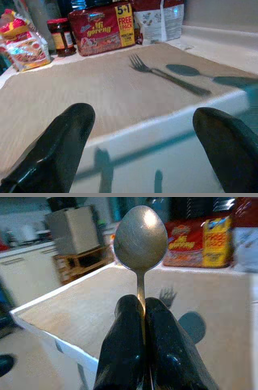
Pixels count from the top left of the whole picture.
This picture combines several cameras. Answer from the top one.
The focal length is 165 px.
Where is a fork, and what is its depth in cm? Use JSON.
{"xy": [161, 72], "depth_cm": 31.0}
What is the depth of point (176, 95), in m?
0.237
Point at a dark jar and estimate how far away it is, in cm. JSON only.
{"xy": [61, 36], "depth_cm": 48.6}
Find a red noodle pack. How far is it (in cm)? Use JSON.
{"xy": [105, 26], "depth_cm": 46.5}
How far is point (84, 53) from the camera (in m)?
0.484
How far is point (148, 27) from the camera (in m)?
0.490
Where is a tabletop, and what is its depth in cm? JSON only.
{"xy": [169, 157], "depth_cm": 26.0}
